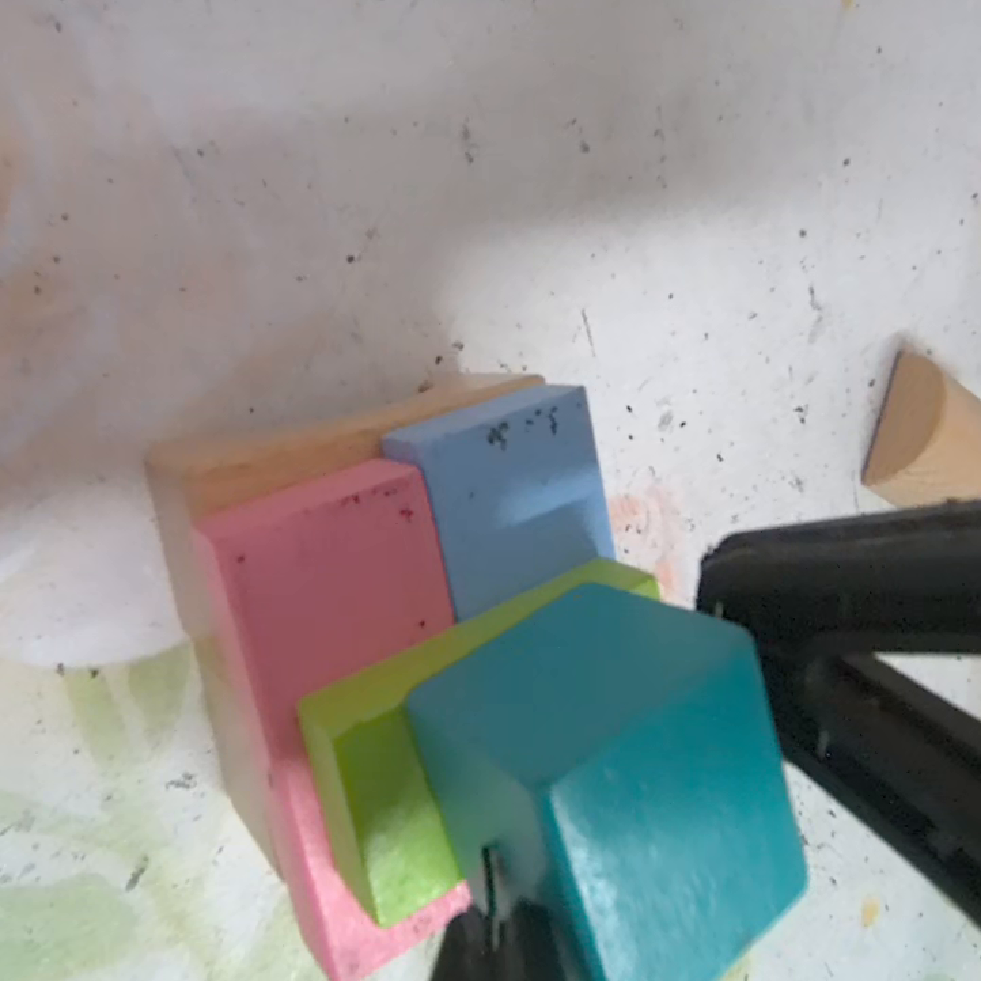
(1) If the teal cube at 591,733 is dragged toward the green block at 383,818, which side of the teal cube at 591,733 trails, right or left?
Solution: right
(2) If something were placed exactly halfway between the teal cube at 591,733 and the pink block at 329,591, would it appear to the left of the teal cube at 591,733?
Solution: yes
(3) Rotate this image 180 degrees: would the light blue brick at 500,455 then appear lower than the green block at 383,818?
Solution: yes
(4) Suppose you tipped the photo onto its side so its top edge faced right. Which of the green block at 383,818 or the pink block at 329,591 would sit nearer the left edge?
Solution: the green block
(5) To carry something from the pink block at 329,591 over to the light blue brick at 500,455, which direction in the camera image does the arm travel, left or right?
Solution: right
